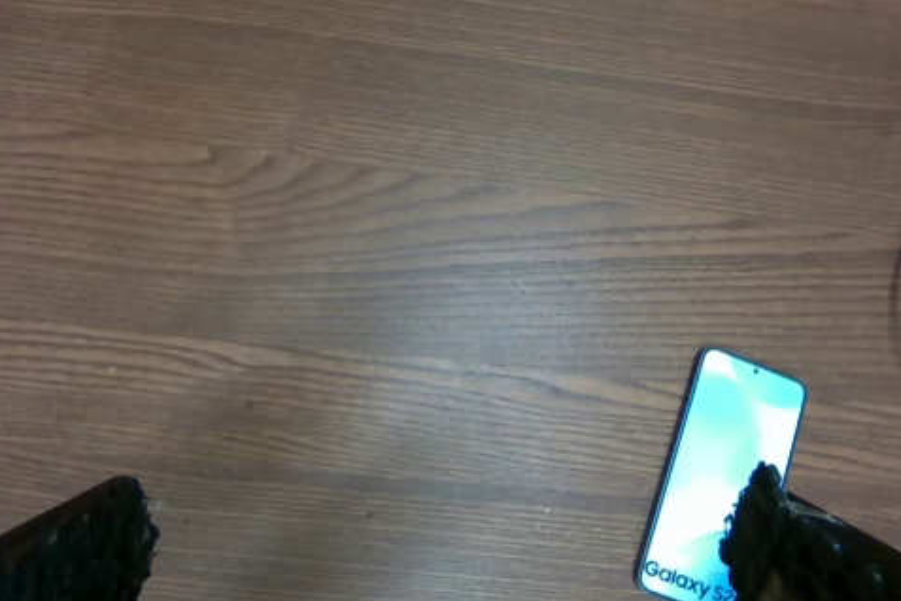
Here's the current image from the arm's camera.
Relative to my gripper, is the phone at 741,416 on the left or the right? Answer: Right.
how far is the phone at 741,416 in front of gripper along the direction its pointing Answer: 9.9 inches.
